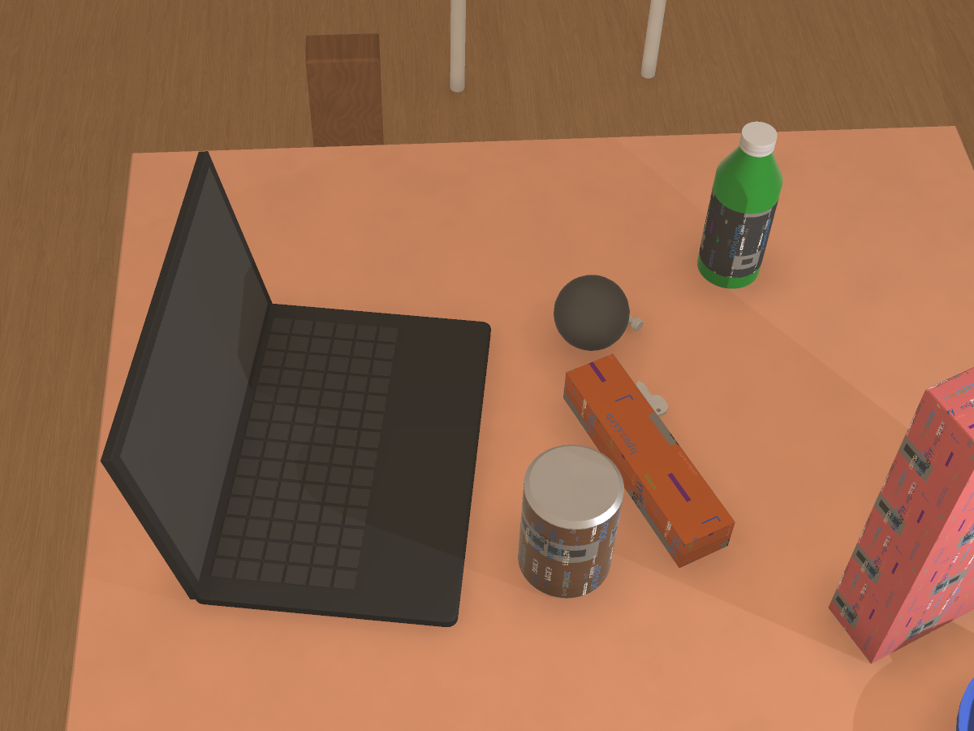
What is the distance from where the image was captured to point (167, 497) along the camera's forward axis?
3.341 ft

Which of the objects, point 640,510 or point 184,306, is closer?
point 184,306

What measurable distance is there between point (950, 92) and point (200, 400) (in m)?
2.11

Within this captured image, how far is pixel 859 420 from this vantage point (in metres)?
1.21

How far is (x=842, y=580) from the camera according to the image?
1.06m

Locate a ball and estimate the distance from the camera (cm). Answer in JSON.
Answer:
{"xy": [591, 313], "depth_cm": 119.8}

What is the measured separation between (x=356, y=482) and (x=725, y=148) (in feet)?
1.78

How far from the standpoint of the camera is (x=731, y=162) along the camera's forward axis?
3.963ft

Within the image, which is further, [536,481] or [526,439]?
[526,439]

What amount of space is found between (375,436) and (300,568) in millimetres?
137

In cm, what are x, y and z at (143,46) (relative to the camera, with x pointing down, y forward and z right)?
(-63.3, 278.6, -68.3)

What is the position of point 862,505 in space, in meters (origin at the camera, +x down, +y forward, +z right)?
(0.115, 1.153, 0.309)

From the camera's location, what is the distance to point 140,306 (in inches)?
49.84

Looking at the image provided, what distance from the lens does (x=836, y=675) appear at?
1058 millimetres

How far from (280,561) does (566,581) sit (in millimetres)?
223

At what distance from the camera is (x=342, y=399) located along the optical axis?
1192 millimetres

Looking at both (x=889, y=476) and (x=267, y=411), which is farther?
(x=267, y=411)

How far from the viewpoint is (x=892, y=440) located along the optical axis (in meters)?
1.20

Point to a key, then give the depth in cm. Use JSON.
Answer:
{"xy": [653, 400], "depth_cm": 121.1}
